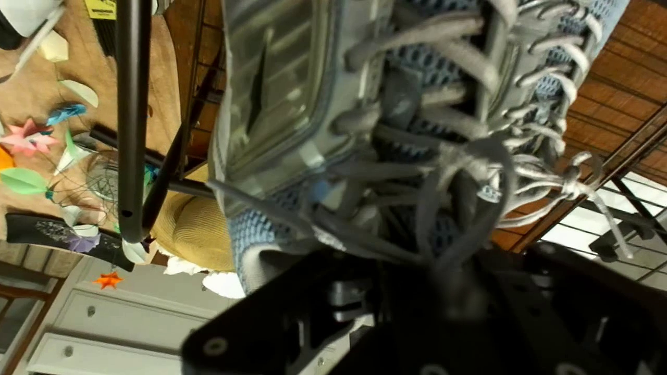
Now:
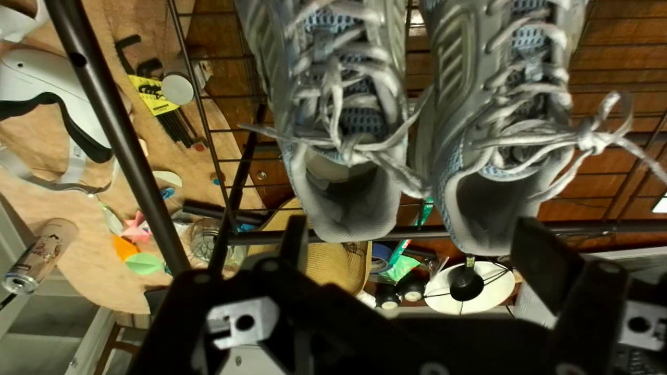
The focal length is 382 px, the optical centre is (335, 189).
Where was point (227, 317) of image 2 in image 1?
moved
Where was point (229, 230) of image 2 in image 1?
[171, 173]
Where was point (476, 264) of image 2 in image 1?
hidden
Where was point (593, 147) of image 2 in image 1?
[571, 193]
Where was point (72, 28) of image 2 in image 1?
out of view
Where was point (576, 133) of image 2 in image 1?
[564, 177]
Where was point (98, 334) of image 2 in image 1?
out of view
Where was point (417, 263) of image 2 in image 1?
hidden
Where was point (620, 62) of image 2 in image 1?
hidden
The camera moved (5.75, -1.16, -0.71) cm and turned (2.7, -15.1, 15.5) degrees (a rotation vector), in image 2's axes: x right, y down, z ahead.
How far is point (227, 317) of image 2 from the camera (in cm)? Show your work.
In image 1: it moved, so can't triangulate
Depth ≈ 11.1 cm
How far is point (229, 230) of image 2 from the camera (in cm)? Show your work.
In image 1: (171, 173)
Lens distortion: small
Corrected for the turn = (171, 173) rotated by (-2.7, 15.1, -15.5) degrees = (283, 220)
Parallax in x = 283 - 229 = 54 px
Pixels from centre = 283 - 335 = -52 px
Depth = (focal length × move right - pixels from centre × move ahead) / parallax = (382 × 5.75 - (-52) × (-0.71)) / 54 = (2196.5 - 36.92) / 54 = 2159.58 / 54 = 40.0 cm
